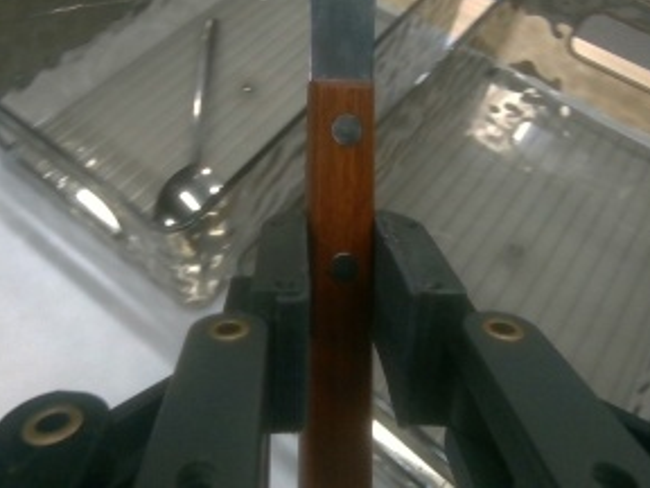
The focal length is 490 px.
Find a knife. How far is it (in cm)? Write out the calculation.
Pixel: (339, 141)
Edge pixels: (307, 216), (373, 217)
Size in pixels = sqrt((373 - 307)**2 + (217 - 216)**2) = 66 px
True size ~ 1.1 cm
Distance = focal length * true size / size in pixels = 490 * 1.1 / 66 = 8.2 cm
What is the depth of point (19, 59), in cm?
24.9
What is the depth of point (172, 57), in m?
0.32
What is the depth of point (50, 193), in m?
0.24
